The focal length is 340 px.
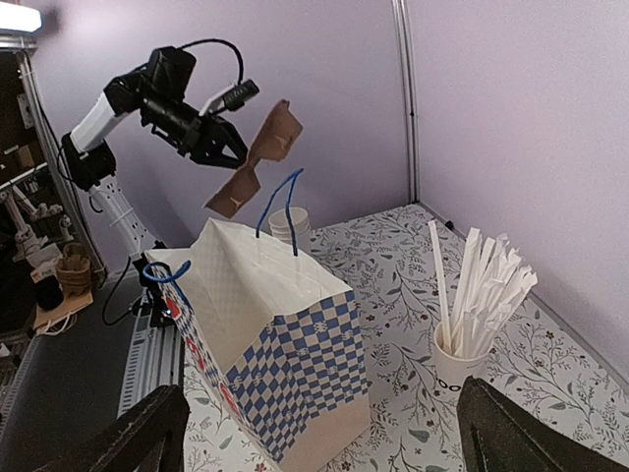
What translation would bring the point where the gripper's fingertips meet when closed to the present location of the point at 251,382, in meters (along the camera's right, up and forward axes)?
(-0.056, -0.073, 0.168)

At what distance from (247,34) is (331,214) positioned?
1.898ft

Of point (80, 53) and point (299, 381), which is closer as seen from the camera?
point (299, 381)

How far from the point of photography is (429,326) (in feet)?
1.93

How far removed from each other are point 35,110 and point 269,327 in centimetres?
88.4

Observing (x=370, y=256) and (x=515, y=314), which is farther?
(x=370, y=256)

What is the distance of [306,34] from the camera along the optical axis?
30.12 inches

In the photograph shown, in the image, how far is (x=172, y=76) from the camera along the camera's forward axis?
0.41 meters

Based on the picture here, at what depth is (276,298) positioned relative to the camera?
44.0 centimetres

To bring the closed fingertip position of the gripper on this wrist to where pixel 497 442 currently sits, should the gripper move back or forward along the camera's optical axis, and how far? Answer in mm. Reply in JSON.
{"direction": "back", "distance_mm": 22}

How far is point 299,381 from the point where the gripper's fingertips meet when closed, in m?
0.25

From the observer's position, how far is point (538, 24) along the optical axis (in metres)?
0.41

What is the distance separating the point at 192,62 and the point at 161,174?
1.578 feet

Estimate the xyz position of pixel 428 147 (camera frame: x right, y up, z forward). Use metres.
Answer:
(0.324, 0.249, 0.905)

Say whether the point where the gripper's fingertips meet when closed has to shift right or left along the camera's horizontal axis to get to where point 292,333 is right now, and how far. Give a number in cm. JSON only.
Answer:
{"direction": "left", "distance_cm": 2.3}

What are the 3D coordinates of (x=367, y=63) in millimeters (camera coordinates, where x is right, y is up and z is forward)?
(142, 472, 842)

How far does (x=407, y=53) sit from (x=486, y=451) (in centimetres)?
97.4

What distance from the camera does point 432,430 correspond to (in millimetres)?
410

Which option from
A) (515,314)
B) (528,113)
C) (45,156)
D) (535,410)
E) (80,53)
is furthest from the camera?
(45,156)

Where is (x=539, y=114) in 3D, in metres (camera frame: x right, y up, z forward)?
(0.403, 0.215, 0.488)

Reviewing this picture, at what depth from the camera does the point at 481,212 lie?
0.75m

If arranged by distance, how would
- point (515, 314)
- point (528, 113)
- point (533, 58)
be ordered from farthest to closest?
1. point (515, 314)
2. point (528, 113)
3. point (533, 58)

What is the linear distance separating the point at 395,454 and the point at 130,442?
443 millimetres

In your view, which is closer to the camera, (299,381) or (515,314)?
(299,381)

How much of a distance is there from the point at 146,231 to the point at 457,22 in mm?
826

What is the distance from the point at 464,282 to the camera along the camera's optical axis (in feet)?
1.43

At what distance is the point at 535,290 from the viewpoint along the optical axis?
23.97 inches
